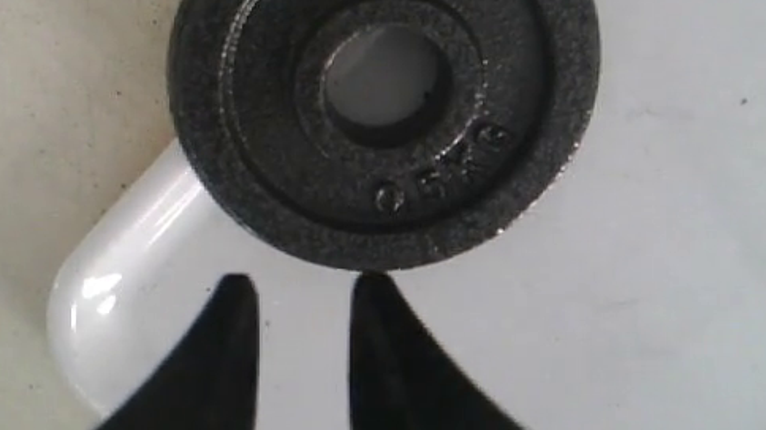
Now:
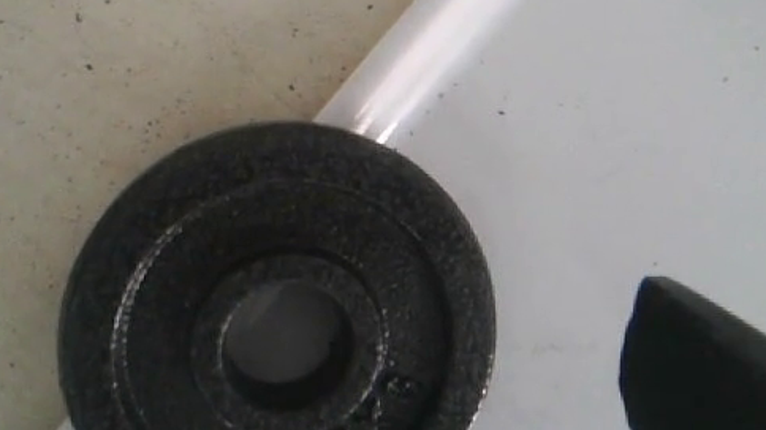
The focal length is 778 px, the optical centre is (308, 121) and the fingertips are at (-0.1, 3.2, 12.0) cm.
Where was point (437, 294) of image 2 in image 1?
[543, 48]
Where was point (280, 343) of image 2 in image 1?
[376, 90]
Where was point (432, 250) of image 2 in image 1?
[545, 2]
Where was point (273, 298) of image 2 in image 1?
[373, 45]
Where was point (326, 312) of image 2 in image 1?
[426, 62]
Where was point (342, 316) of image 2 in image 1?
[442, 66]
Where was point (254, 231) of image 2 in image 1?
out of view
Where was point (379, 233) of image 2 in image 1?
out of view
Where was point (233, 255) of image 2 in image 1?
out of view
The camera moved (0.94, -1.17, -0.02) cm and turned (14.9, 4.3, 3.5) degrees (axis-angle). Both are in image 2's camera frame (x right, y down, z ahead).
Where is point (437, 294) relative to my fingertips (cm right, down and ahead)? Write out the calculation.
In image 1: (543, 48)
Lens distortion: small
With the camera's turn undone = (543, 48) rotated by (-14.9, -4.3, -3.5) degrees = (483, 239)
Disparity in y = 239 − 294 = -55 px
Pixels from centre = 239 − 121 = 118 px
Depth = (focal length × move down − pixels from centre × move ahead) ÷ disparity = (778 × (-1.17) − 118 × (-0.02)) ÷ (-55) = (-910.26 − (-2.36)) ÷ (-55) = -907.9 ÷ (-55) = 16.5 cm
Right of the camera = (x − centre x) × depth ÷ focal length = (437 − 308) × 16.5 ÷ 778 = 2.7 cm
Down from the camera = (y − centre y) × depth ÷ focal length = (294 − 121) × 16.5 ÷ 778 = 3.7 cm
Offset = (right, down, depth) − fingertips = (2.7, 3.7, 16.5) − (-0.1, 3.2, 12.0) = (2.8, 0.5, 4.5) cm
Would closing now pinch that exact spot? no
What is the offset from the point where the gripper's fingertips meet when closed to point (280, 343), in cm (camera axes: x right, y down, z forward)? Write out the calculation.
In image 1: (376, 90)
Lens distortion: small
With the camera's turn undone = (376, 90) rotated by (-14.9, -4.3, -3.5) degrees = (322, 292)
Disparity in y = 292 − 343 = -51 px
Pixels from centre = 292 − 121 = 171 px
Depth = (focal length × move down − pixels from centre × move ahead) ÷ disparity = (778 × (-1.17) − 171 × (-0.02)) ÷ (-51) = (-910.26 − (-3.42)) ÷ (-51) = -906.84 ÷ (-51) = 17.8 cm
Right of the camera = (x − centre x) × depth ÷ focal length = (280 − 308) × 17.8 ÷ 778 = -0.6 cm
Down from the camera = (y − centre y) × depth ÷ focal length = (343 − 121) × 17.8 ÷ 778 = 5.1 cm
Offset = (right, down, depth) − fingertips = (-0.6, 5.1, 17.8) − (-0.1, 3.2, 12.0) = (-0.5, 1.9, 5.8) cm
Would closing now pinch that exact spot? no
